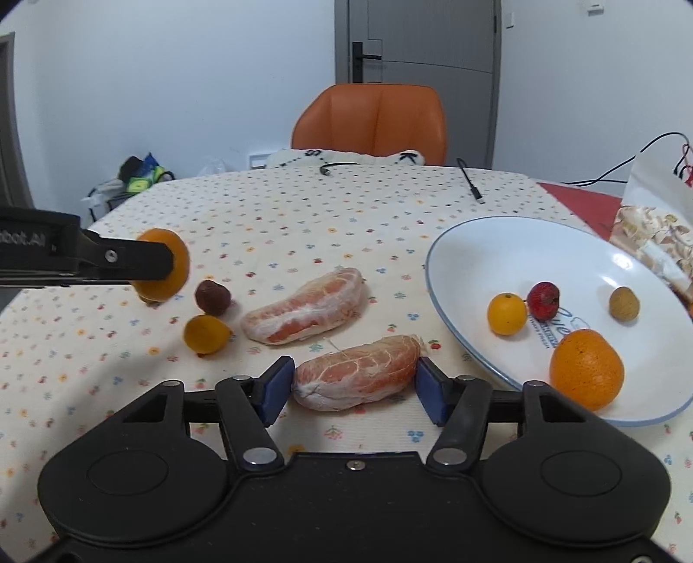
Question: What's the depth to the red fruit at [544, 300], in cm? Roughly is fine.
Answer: 18 cm

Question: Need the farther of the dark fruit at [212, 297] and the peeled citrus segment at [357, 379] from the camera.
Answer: the dark fruit

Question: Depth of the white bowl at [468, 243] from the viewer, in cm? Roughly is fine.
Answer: 23 cm

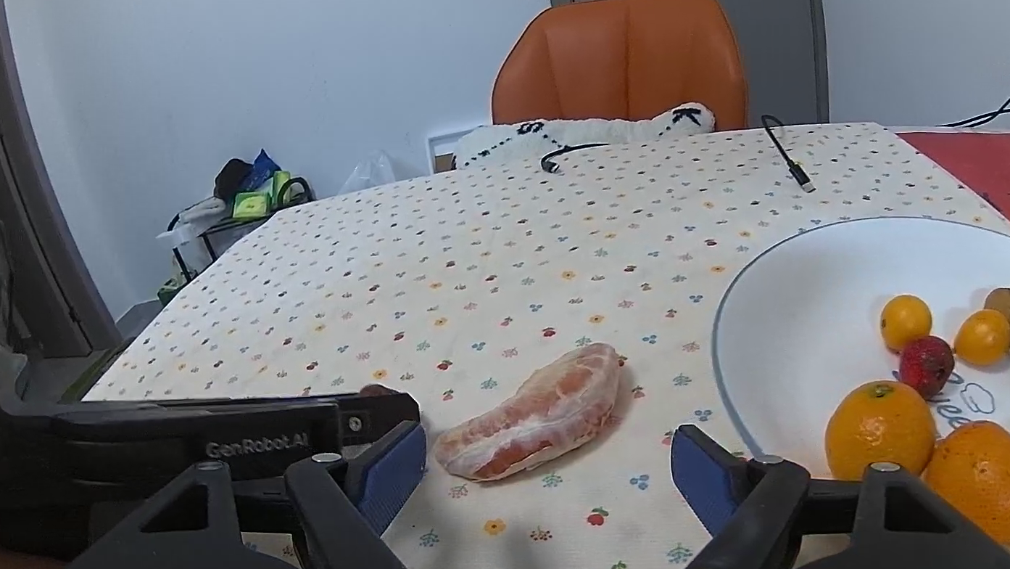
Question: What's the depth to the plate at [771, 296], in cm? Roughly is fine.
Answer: 22 cm

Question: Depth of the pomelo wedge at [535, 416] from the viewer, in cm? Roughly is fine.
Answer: 20 cm

